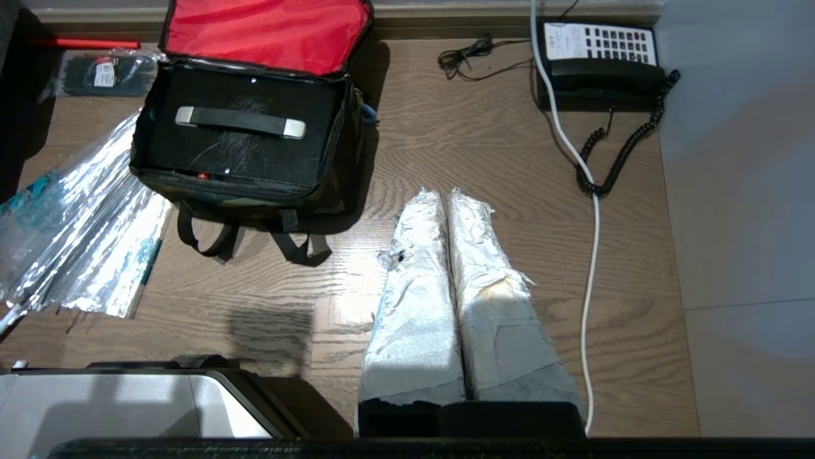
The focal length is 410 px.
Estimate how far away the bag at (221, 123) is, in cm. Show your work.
Real size ~ 33.3 cm
Opposite edges: (139, 117), (362, 134)
Apparent size = sqrt((362 - 139)**2 + (134 - 117)**2) = 224 px
Depth = focal length * real size / apparent size = 410 * 33.3 / 224 = 61.0 cm
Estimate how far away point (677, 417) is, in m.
0.642
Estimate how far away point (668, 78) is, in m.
0.686
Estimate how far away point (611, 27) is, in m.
0.745
